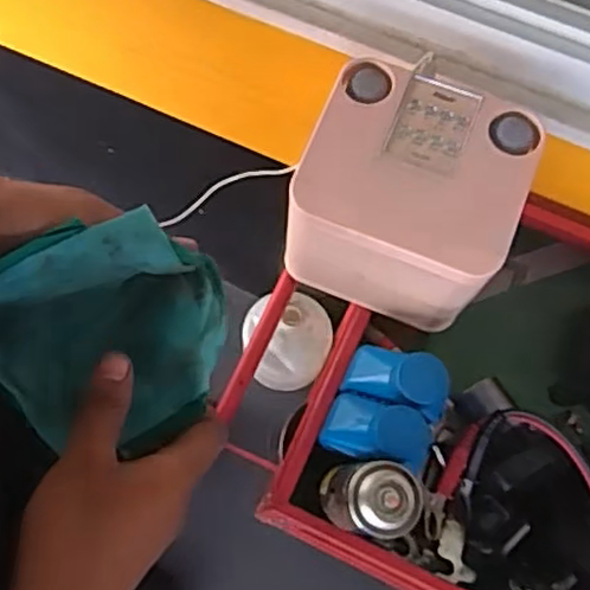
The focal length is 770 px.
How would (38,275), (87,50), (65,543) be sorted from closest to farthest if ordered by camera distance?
(65,543)
(38,275)
(87,50)

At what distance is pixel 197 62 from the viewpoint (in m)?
0.74

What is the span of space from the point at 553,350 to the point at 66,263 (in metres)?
0.49

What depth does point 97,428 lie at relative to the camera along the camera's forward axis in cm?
37.7

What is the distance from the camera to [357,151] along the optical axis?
55.2 cm

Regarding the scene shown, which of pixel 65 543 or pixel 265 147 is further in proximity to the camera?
pixel 265 147

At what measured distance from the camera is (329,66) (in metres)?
0.65

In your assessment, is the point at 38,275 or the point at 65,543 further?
the point at 38,275

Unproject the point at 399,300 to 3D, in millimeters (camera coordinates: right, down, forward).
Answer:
(82, 2, 626)

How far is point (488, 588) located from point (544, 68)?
1.349 feet

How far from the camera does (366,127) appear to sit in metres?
0.56

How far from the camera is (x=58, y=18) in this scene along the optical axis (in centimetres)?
78.9

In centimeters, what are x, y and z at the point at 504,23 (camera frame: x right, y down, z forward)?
(15.2, -20.2, 57.3)

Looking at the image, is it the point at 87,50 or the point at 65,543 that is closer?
the point at 65,543

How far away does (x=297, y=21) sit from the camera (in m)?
0.63

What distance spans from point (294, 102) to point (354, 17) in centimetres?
12.4

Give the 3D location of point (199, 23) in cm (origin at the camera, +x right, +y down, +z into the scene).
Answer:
(-8.8, -24.7, 67.9)

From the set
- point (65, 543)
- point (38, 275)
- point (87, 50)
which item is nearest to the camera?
point (65, 543)

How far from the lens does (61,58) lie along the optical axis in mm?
862

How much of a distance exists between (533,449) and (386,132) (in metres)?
0.28

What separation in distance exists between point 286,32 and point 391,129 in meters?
0.16

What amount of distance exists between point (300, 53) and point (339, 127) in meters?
0.13

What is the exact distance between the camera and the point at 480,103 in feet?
1.84
